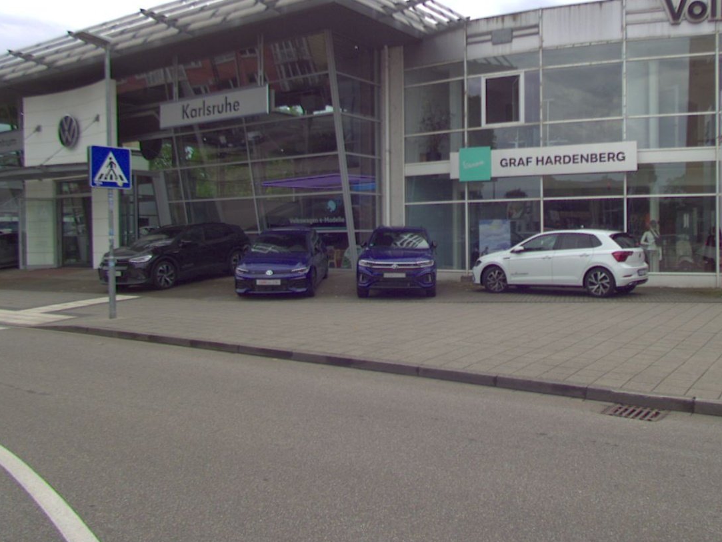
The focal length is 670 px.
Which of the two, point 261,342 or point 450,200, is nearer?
point 261,342

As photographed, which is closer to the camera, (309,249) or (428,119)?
(309,249)

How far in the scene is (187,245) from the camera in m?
18.4

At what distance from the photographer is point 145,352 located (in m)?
9.88

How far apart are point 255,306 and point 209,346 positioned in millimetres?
4302

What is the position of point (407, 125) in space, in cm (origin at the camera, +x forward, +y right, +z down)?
(2004, 144, -431)

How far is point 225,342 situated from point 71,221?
2350 centimetres

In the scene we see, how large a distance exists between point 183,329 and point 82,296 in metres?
8.01

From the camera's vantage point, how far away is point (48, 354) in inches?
382

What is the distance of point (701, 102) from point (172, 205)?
1802 centimetres

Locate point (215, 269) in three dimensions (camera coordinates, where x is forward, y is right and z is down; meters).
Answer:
(19.50, -4.10, -0.07)

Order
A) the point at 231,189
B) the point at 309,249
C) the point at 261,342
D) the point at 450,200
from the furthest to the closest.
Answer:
the point at 231,189
the point at 450,200
the point at 309,249
the point at 261,342

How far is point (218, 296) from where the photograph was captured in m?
16.4

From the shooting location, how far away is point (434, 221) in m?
20.8

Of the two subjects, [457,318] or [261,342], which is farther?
[457,318]

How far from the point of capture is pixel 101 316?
13.6m

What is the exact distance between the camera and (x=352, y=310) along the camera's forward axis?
42.9 feet

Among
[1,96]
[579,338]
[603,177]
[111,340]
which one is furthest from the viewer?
[1,96]

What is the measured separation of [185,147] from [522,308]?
16.9m

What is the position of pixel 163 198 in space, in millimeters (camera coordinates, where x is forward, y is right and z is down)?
(24242, -6942, -2506)

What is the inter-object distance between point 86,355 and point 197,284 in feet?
31.8

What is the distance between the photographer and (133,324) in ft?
39.3

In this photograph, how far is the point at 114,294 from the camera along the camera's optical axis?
1808cm
